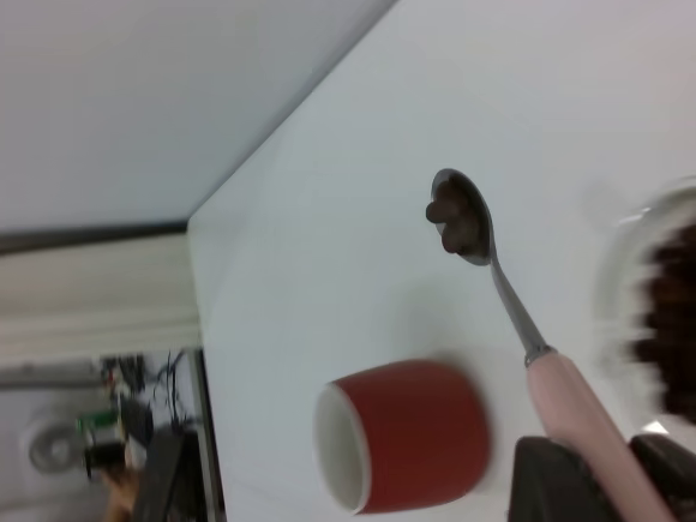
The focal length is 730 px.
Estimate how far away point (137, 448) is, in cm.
231.8
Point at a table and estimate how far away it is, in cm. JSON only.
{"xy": [408, 129], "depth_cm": 48.1}
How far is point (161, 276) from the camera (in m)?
1.048
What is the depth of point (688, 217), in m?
0.228
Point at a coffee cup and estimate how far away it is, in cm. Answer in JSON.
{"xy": [426, 435], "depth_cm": 41.9}
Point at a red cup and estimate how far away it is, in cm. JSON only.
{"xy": [402, 435], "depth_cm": 41.3}
